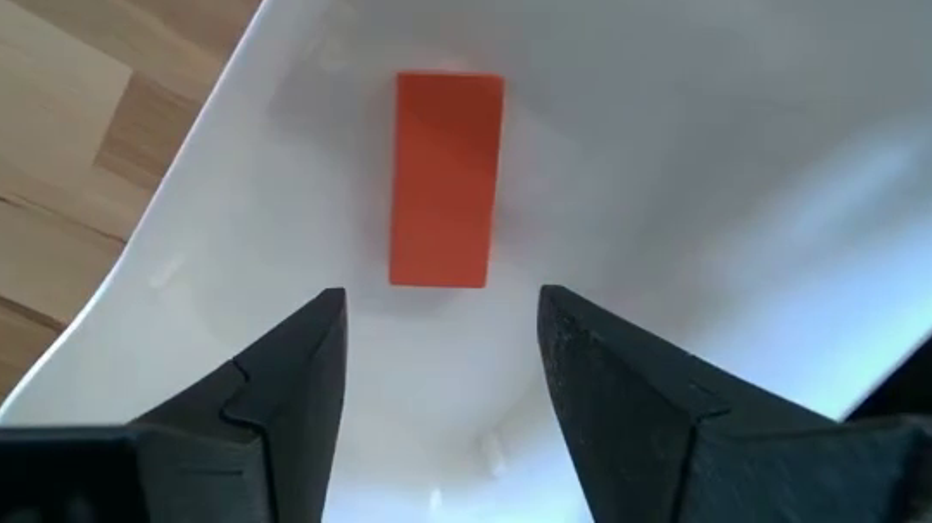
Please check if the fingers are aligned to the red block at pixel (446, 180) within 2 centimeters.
Yes

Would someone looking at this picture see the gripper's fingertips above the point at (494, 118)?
No

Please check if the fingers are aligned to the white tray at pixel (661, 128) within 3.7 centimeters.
No

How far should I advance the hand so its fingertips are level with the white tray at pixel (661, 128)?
Approximately 2.8 inches

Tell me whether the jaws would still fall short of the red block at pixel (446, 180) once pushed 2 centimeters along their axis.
Yes

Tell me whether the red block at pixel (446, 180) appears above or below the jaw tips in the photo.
Above

